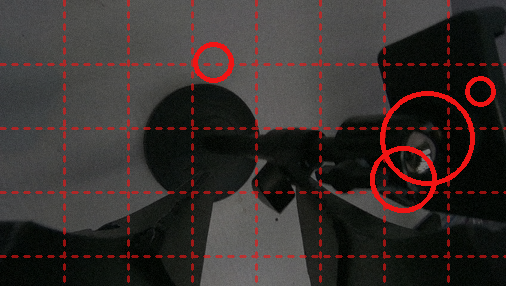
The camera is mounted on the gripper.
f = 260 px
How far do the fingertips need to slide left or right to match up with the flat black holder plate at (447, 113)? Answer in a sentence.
The left/right displacement of the flat black holder plate at (447, 113) relative to the tool tip is 8 cm to the right.
